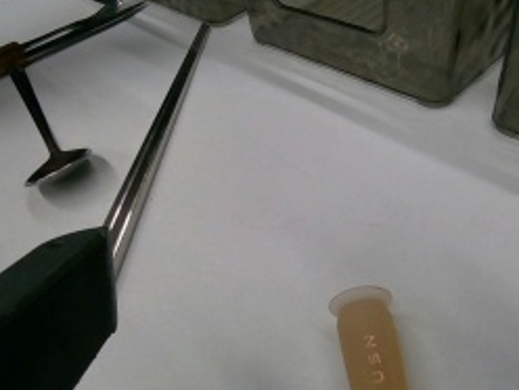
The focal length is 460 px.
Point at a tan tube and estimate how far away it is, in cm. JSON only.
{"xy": [358, 307], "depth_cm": 14.9}
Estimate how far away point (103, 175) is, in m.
0.238
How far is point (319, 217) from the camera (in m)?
0.193
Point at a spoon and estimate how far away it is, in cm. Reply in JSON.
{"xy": [63, 160], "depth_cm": 23.7}
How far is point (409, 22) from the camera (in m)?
0.208
